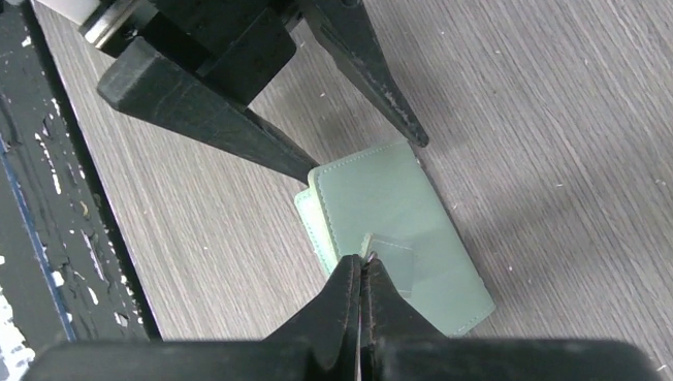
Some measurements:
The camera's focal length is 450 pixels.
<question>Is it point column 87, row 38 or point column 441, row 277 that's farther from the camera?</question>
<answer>point column 441, row 277</answer>
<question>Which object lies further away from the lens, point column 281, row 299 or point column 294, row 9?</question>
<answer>point column 281, row 299</answer>
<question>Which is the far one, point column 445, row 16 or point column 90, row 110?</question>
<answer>point column 90, row 110</answer>
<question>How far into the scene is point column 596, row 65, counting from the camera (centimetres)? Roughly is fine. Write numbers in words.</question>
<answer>twenty-three centimetres</answer>
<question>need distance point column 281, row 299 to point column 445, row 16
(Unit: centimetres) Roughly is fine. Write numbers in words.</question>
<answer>nineteen centimetres</answer>
